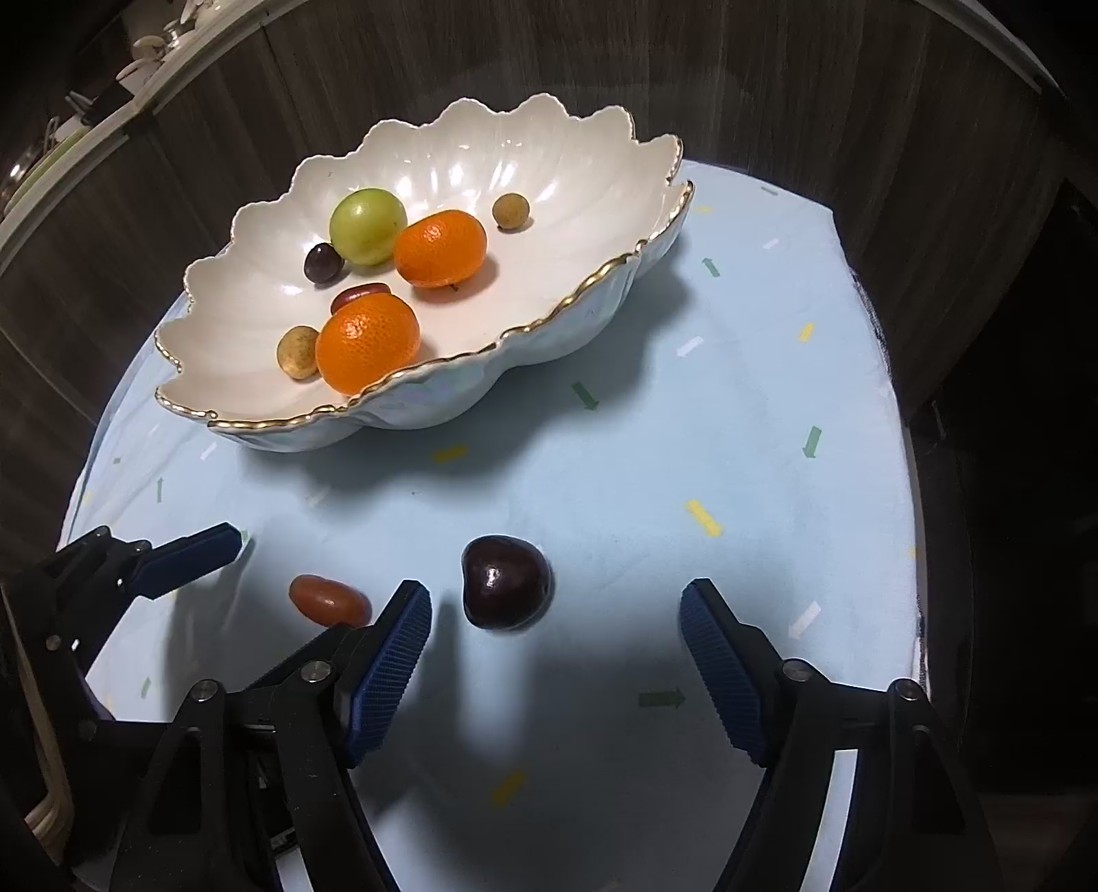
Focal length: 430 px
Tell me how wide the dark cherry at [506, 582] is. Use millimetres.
28 mm
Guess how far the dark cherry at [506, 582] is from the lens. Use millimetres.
119 mm
